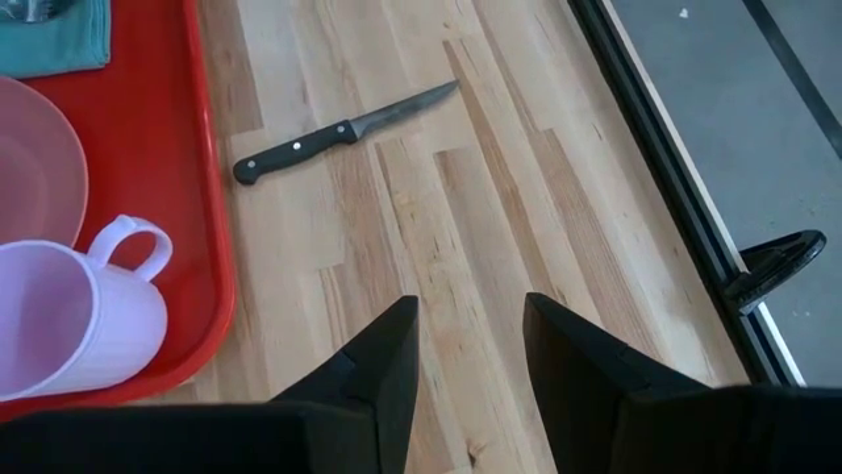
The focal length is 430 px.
**Which word, left or right, makes 'the mug is not to the ___ of the gripper' false from the camera's view?**
left

**Splitting the image down the middle, would the right piece hold more or less of the mug than the left piece?**
less

